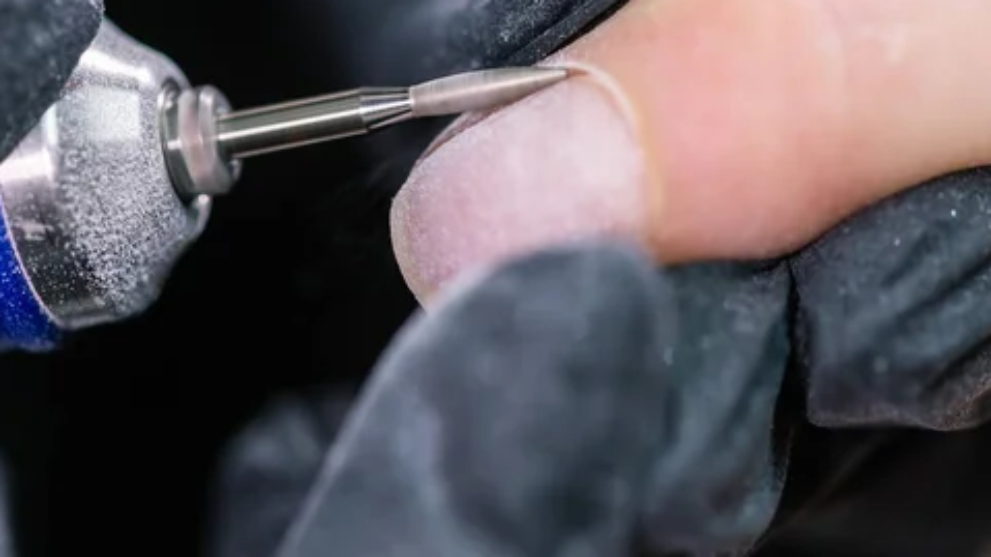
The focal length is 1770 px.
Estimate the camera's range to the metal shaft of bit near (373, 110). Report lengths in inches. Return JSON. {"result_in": 3.7}
